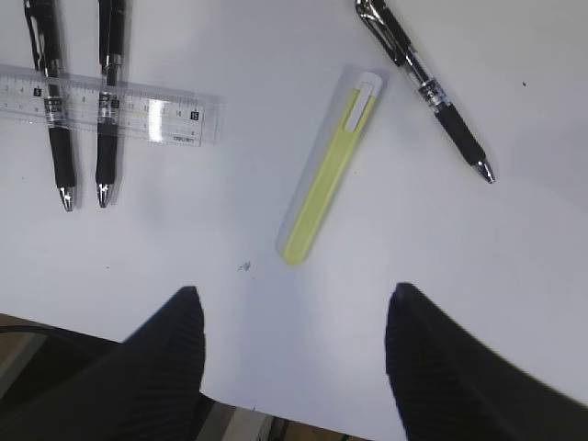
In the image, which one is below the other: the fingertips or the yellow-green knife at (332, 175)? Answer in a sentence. In the image, the fingertips are below the yellow-green knife at (332, 175).
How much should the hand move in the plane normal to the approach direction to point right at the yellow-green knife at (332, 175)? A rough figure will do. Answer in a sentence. Move the gripper 3 centimetres right and 3 centimetres down.
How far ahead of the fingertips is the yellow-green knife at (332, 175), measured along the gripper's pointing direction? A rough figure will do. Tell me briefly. Approximately 16 centimetres.
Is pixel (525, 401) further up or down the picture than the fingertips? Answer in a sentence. Pixel (525, 401) is further down in the picture.
